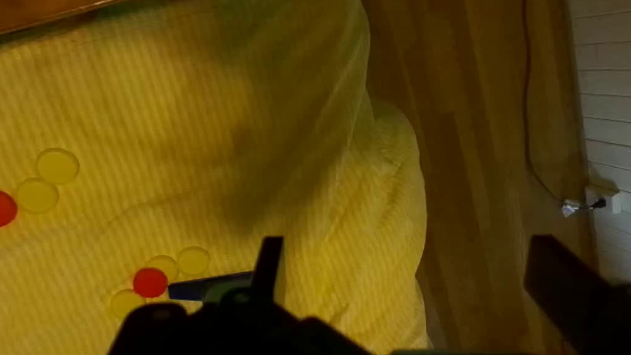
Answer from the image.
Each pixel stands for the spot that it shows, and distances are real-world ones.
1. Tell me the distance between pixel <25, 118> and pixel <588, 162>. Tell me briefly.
roughly 166.3 centimetres
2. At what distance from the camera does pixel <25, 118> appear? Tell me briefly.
Roughly 38.3 centimetres from the viewpoint.
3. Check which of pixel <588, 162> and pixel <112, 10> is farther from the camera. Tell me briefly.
Pixel <588, 162> is the more distant one.
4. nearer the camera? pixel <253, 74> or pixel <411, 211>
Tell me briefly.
That's pixel <253, 74>.
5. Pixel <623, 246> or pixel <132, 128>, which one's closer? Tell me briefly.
That's pixel <132, 128>.
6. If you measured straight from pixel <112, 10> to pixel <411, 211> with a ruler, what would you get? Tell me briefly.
That's roughly 37.0 centimetres.
